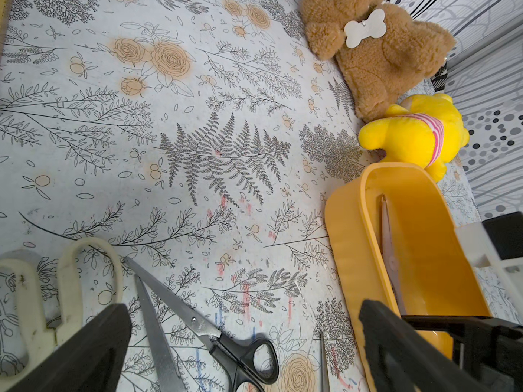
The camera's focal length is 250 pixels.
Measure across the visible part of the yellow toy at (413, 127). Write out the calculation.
True span ≈ 12.3 cm
Endpoints: (387, 108), (454, 156)
Span in the image = sqrt((454 - 387)^2 + (156 - 108)^2) = 82 px
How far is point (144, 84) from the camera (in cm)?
24.2
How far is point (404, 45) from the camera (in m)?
0.336
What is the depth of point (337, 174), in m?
0.333
